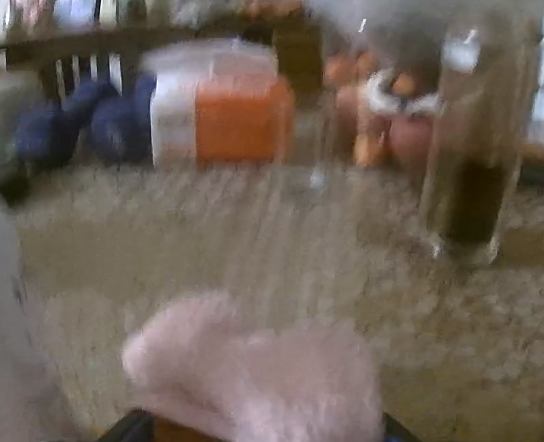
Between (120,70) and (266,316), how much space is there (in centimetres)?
178.9

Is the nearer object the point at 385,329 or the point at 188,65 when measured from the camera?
the point at 385,329

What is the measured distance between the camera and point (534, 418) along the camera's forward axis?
0.724ft

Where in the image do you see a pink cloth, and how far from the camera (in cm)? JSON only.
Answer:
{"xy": [265, 376], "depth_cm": 11.4}

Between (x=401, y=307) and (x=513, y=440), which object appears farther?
(x=401, y=307)

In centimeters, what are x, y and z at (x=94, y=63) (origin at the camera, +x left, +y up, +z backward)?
(68.2, 63.4, -184.0)

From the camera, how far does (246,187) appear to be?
440mm

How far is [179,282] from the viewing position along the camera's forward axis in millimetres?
314

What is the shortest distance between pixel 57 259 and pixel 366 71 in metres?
0.355

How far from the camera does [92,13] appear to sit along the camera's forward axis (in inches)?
72.79

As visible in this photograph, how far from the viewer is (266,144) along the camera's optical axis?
1.549 ft

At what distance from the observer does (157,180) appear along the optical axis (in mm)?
453

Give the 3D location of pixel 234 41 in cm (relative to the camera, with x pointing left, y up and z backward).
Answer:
(12.6, 62.6, -168.1)

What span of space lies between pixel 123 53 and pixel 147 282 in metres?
1.740

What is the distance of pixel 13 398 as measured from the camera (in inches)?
5.49

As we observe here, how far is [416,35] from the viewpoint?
39.5cm

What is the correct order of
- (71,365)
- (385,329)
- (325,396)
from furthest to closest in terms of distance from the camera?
(385,329), (71,365), (325,396)
